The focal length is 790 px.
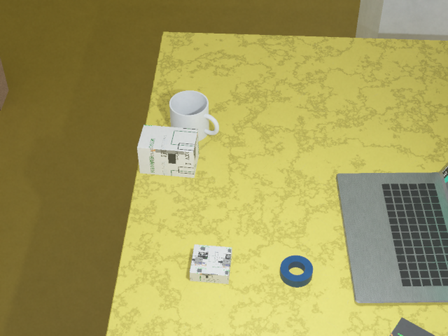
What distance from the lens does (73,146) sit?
305.8 centimetres

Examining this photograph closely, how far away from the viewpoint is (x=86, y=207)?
9.306 ft

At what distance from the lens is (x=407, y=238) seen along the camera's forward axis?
1.560 metres

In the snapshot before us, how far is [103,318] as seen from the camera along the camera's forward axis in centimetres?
250.7

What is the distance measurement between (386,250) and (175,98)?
57.7cm

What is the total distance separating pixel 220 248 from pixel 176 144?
260mm

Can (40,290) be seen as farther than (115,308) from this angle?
Yes

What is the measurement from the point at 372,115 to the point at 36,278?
1333mm

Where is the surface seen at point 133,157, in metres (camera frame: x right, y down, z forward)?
(-0.346, -0.039, 3.014)

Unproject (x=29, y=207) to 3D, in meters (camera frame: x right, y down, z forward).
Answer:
(-0.700, 0.142, 2.838)

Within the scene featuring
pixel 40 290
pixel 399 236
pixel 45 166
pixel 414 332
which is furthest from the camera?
pixel 45 166

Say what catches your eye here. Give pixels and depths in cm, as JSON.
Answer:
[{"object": "mug", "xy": [189, 107], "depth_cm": 180.8}]

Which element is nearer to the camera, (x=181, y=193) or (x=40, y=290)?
(x=181, y=193)

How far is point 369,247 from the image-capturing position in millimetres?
1546

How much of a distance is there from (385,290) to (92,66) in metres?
2.223

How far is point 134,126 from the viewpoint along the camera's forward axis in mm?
3138

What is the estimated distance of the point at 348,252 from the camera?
1.539 meters

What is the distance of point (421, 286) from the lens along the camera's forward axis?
148.0cm
